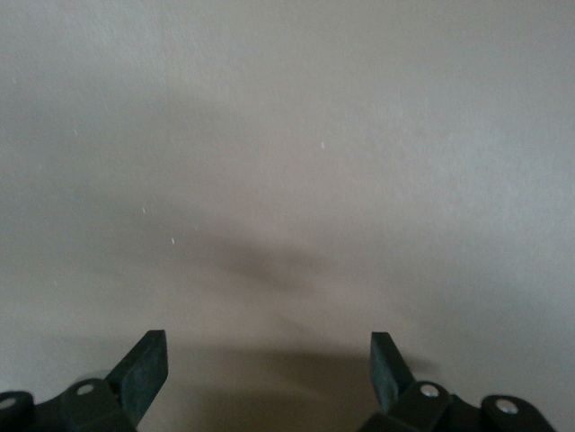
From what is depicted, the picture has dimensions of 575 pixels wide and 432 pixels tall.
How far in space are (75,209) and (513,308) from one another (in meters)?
0.286

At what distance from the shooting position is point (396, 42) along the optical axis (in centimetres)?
19.1

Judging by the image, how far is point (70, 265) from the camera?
0.724 ft

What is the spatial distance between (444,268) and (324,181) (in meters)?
0.095

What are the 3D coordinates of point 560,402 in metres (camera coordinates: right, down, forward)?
(0.189, 0.128, 0.243)

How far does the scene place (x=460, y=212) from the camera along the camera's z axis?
0.212m

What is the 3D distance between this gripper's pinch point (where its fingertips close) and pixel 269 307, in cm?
6.3

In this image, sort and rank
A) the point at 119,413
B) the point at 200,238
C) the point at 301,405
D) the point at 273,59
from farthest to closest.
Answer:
the point at 301,405
the point at 200,238
the point at 273,59
the point at 119,413

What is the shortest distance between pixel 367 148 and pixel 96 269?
0.608 ft

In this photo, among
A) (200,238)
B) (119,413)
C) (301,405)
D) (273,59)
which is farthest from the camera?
(301,405)

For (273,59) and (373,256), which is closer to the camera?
(273,59)

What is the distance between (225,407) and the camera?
0.802ft

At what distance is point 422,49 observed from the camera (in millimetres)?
191

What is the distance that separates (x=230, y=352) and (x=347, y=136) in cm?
15.9

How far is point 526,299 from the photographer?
225 millimetres

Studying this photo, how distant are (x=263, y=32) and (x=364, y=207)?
0.114 meters

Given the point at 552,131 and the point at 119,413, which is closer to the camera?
the point at 119,413

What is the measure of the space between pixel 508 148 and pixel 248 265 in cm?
17.1

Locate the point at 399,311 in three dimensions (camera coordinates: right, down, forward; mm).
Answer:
(71, 60, 227)

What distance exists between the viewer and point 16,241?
218 millimetres

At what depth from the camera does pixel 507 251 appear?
21.8 cm

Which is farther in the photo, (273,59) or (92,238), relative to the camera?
(92,238)

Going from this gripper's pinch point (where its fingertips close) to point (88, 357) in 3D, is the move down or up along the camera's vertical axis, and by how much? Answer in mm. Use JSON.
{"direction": "down", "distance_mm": 32}

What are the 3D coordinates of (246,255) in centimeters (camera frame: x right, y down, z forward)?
(-2.7, 2.2, 21.9)

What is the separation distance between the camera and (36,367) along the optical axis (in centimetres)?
23.8

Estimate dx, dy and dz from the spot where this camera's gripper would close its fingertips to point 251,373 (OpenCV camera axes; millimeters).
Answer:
(-17, 43, 74)

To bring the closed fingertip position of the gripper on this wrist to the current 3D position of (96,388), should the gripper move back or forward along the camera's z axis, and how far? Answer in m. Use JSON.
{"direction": "back", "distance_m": 0.056}
